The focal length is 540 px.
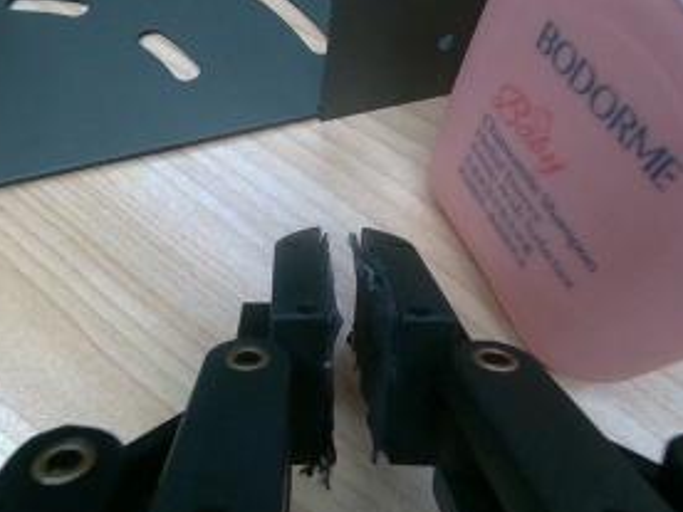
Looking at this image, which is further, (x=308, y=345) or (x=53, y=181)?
(x=53, y=181)

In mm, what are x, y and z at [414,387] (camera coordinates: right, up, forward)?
(10, -18, 77)

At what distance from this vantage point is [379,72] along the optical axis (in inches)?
5.46

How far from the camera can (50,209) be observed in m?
0.12

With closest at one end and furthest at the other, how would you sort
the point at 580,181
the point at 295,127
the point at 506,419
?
1. the point at 506,419
2. the point at 580,181
3. the point at 295,127

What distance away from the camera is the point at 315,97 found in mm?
150

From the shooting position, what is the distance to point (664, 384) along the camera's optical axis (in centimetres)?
12.4

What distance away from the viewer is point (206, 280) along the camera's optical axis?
122mm

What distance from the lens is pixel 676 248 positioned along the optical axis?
0.08 m

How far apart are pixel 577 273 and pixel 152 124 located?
107 mm

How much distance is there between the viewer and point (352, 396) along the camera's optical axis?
97 millimetres

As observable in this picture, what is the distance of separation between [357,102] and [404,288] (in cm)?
7.9

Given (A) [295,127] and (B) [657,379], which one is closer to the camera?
(B) [657,379]

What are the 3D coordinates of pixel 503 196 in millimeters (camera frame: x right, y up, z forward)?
(31, 12, 108)

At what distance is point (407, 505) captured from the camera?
0.10 metres

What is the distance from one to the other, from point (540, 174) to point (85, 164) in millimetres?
106

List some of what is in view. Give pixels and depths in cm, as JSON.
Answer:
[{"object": "pink bottle", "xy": [629, 166], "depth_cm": 7.9}, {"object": "rack", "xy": [134, 68], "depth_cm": 14.8}]

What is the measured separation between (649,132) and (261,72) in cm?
10.7
